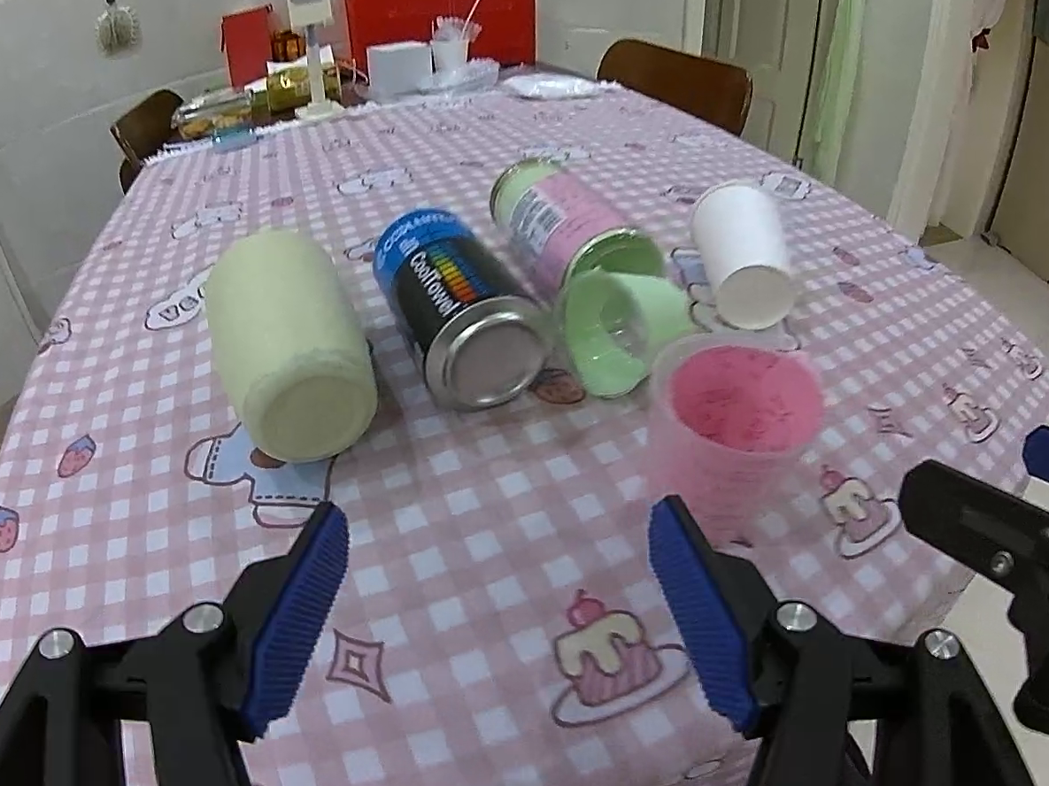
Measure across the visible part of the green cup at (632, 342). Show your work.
Real size ≈ 5.3 cm
Opposite edges: (614, 273), (642, 380)
Apparent size = √((642 - 614)² + (380 - 273)²) = 111 px
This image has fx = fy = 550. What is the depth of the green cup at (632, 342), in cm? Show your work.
Depth = focal length · real size / apparent size = 550 · 5.3 / 111 = 26.3 cm
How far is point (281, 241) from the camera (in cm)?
25.8
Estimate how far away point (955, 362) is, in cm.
29.7
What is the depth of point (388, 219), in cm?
44.7
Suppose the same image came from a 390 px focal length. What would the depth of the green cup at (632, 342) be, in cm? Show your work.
Depth = focal length · real size / apparent size = 390 · 5.3 / 111 = 18.6 cm
